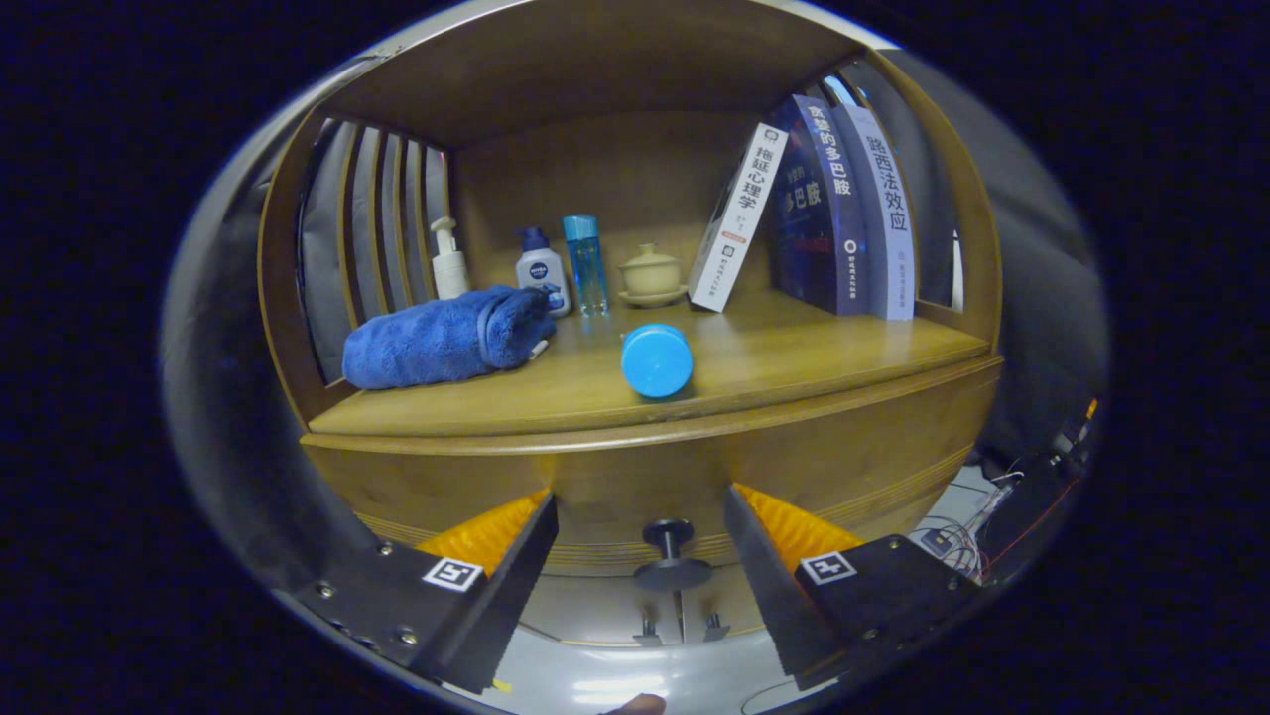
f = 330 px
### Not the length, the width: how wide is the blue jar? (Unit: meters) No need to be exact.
0.03 m

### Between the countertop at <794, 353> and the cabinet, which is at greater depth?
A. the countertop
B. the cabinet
A.

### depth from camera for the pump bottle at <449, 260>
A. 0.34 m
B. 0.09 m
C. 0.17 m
A.

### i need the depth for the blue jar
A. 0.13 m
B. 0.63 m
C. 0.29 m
A.

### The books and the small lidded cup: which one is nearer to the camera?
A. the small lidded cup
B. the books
B.

